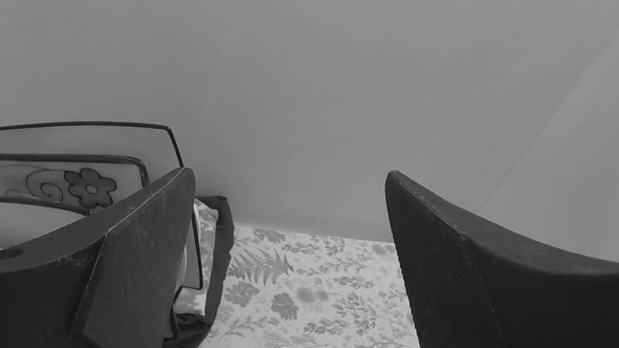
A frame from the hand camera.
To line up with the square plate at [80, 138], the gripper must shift left.
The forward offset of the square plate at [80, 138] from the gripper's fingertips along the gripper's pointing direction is 16.2 centimeters.
